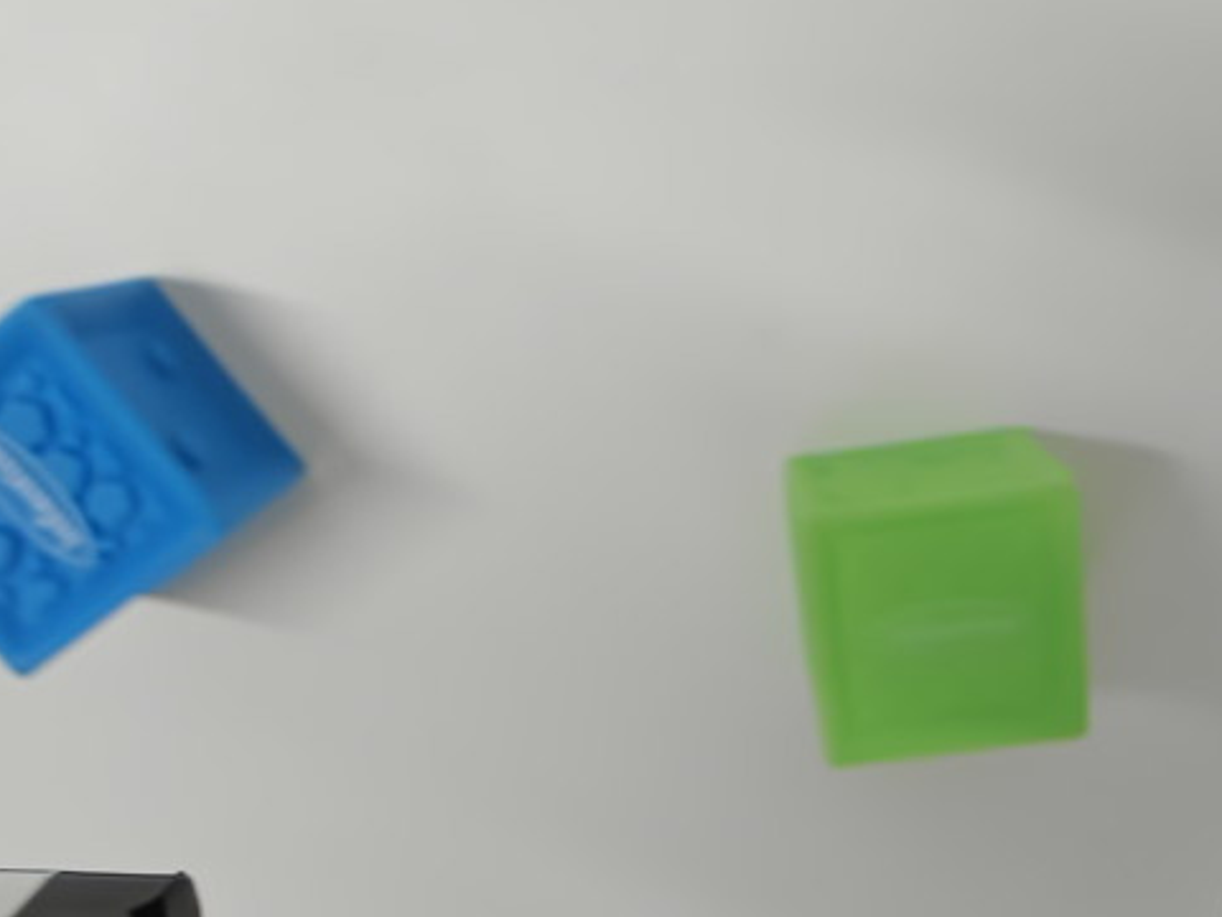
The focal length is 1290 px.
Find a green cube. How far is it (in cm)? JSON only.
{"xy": [938, 548], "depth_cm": 24.9}
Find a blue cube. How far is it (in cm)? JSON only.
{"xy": [90, 452], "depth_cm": 24.5}
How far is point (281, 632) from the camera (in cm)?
30.8
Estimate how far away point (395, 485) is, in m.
0.30
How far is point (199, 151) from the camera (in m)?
0.28
